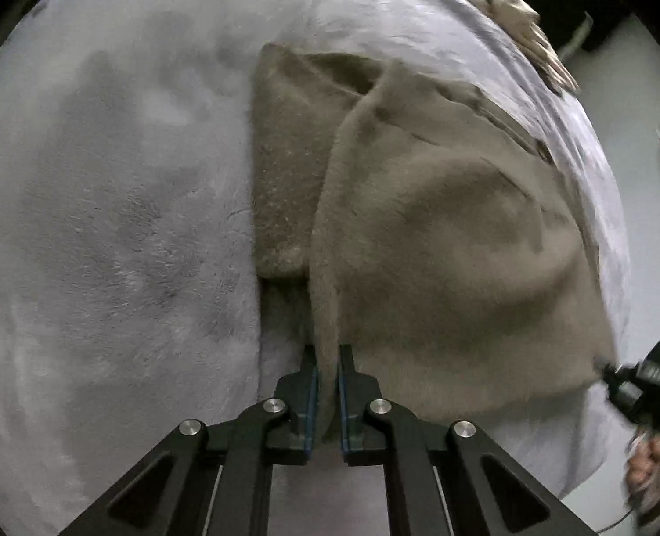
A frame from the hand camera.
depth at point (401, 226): 0.141 m
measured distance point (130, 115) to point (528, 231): 0.284 m
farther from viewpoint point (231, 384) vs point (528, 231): Point (528, 231)
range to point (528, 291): 0.146 m
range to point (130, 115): 0.111 m
